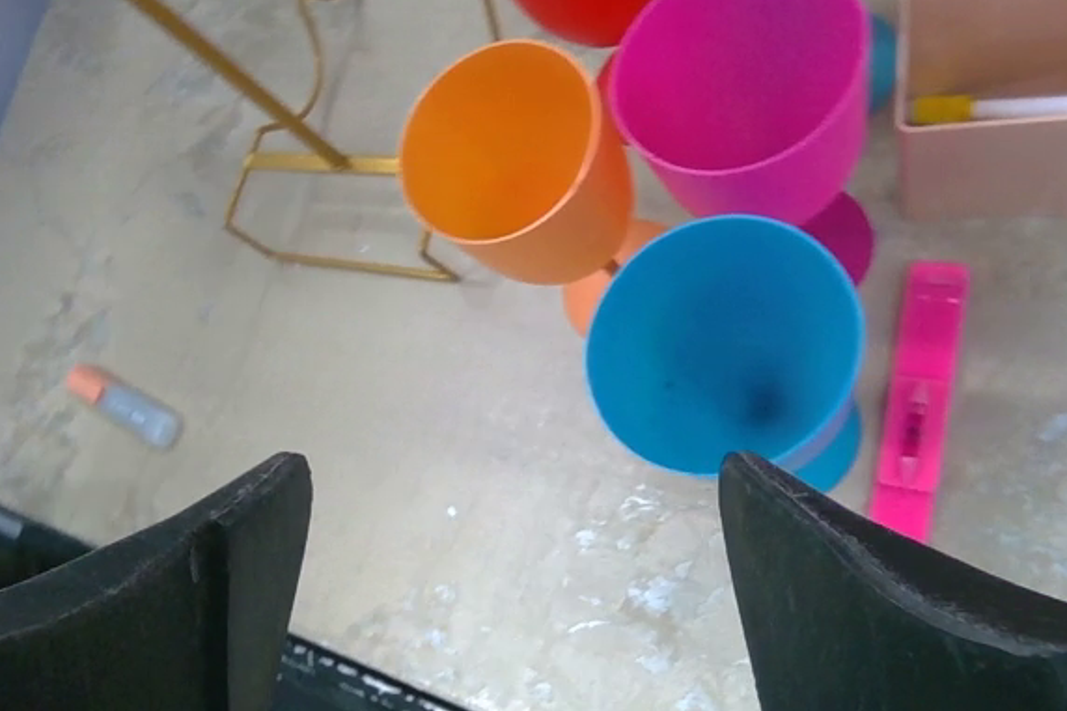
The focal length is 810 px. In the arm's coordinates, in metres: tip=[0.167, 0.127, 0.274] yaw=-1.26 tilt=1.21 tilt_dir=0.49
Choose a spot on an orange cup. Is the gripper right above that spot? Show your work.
Orange cup: at (515, 180)
Where the gripper would land: (762, 556)
Offset right in the image ≈ -0.076 m
Offset up in the image ≈ 0.160 m
Image right, in the arm's axes = (cos(yaw), sin(yaw)) = (cos(-1.26), sin(-1.26)) = (0.306, -0.952)
Image up, in the arm's axes = (-sin(yaw), cos(yaw)) = (0.952, 0.306)
Move = offset right × image right + offset up × image up = -0.076 × (0.306, -0.952) + 0.160 × (0.952, 0.306) = (0.129, 0.121) m
Goal = tip + move = (0.167, 0.127) + (0.129, 0.121) = (0.296, 0.248) m
Distance to move = √(0.129² + 0.121²) = 0.177 m
Lined up (within 0.02 m)? 0.177 ≥ 0.02, so no
